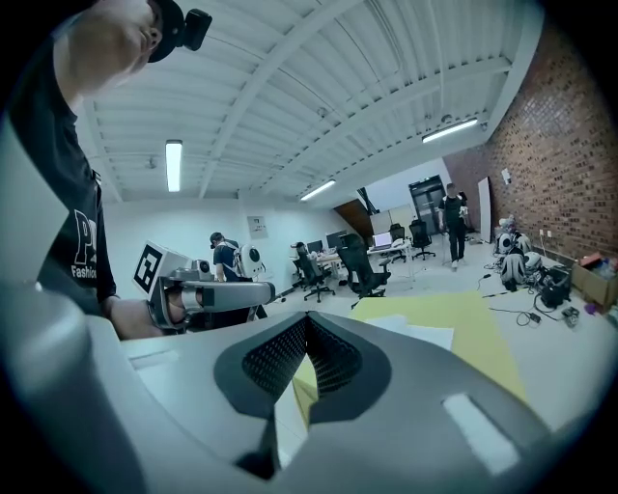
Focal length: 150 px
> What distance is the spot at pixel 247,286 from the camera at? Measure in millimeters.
I'd say 152 mm.
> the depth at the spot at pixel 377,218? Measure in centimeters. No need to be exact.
Around 524 cm.
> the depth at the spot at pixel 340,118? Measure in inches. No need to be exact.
About 72 in.
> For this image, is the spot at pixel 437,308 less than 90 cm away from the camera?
Yes
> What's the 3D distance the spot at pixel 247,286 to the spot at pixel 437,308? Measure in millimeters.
approx 694 mm
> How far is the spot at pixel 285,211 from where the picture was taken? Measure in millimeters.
Somewhere near 4291 mm.
